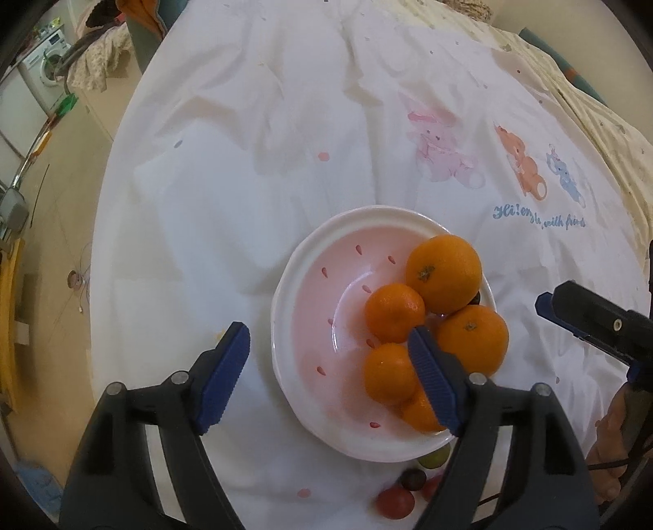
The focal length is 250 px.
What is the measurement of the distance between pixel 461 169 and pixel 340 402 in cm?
27.5

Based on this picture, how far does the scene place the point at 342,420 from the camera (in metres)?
0.144

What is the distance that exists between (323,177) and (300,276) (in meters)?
0.095

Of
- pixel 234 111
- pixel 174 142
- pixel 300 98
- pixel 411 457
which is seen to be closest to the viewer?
pixel 411 457

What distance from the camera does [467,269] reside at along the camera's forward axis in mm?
160

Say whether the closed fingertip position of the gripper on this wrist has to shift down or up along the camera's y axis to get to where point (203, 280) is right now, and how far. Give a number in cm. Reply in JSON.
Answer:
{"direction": "up", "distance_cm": 2.2}

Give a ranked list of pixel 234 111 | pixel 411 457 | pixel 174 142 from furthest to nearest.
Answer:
pixel 234 111 > pixel 174 142 > pixel 411 457

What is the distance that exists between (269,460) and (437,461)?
12.9 centimetres

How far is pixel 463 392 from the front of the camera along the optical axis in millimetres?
65

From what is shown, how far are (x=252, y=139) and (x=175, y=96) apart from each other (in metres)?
0.110

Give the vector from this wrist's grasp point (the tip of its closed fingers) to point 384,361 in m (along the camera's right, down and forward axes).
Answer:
(0.035, 0.027, 0.014)

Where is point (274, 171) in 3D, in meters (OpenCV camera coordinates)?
(-0.047, -0.079, 0.208)

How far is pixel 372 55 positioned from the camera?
0.954ft

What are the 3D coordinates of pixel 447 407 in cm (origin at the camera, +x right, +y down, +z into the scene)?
(3.9, 4.8, 6.6)

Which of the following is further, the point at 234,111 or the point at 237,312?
the point at 234,111

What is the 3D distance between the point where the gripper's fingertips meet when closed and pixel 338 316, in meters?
0.054

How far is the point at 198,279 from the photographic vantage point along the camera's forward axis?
151 mm

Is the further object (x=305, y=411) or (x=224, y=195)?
(x=224, y=195)

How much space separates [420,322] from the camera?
0.162 metres

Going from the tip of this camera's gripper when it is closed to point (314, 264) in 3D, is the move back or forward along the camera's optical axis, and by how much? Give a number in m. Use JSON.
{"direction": "forward", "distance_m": 0.046}

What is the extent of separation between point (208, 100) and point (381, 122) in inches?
7.45

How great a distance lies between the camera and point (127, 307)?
14.6 cm

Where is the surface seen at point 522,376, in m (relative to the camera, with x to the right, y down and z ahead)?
(0.202, 0.119, 0.183)

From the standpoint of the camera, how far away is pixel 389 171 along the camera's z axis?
0.230 metres

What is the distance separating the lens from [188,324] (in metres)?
0.139

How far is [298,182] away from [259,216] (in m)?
0.046
